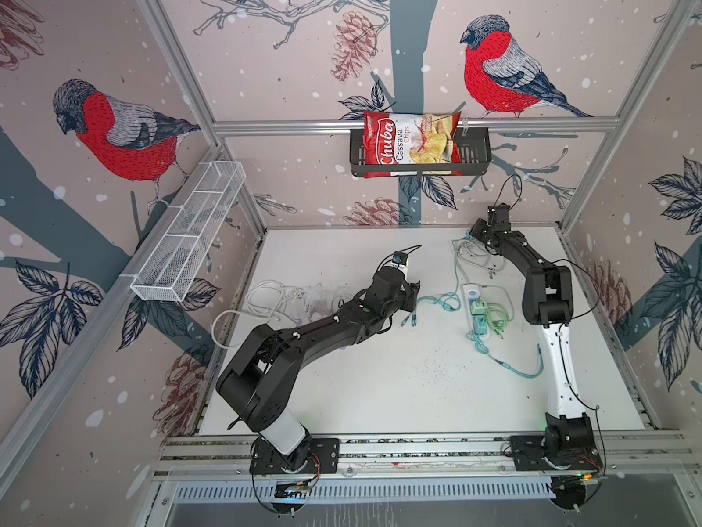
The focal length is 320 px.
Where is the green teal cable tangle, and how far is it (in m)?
(452, 297), 1.036 m
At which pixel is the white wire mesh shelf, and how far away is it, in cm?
(190, 227), 81.4 cm
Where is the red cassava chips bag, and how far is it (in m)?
(389, 138), 0.905 m
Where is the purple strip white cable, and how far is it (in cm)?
(281, 303), 101.8 cm
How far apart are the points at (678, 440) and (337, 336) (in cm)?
87.7
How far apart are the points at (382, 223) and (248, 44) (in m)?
0.705
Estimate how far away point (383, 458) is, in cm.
75.2
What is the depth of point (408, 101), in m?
0.949
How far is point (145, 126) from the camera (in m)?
0.741
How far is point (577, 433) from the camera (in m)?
0.653
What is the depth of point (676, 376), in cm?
78.5
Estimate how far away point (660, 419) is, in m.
0.835
